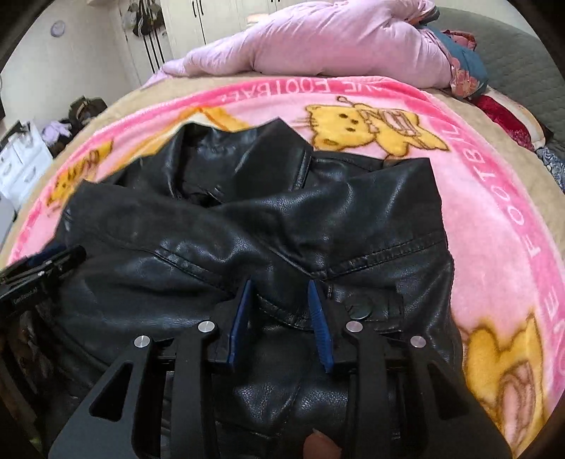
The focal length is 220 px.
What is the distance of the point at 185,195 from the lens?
0.185 metres

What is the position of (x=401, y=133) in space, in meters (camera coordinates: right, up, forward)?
(0.172, 0.141, 0.252)

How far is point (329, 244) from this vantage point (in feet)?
0.377

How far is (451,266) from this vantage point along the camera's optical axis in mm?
105

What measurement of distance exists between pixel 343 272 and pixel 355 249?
0.047 ft

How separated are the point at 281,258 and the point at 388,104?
1.283 ft

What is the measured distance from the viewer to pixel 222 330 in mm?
73

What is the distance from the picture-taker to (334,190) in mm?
125

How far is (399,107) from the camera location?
313mm

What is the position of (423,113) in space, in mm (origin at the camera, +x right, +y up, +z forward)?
(276, 230, 303)

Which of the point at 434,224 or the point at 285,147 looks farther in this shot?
the point at 285,147

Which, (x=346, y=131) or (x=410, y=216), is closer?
(x=410, y=216)

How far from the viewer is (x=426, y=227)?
112 mm

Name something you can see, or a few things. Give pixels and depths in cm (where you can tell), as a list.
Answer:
- snap button (360, 311)
- jacket (247, 219): 12.6 cm

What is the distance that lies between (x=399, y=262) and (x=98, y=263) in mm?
201

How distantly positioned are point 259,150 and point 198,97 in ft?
1.255

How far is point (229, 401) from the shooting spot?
0.228 ft

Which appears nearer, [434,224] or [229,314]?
[229,314]
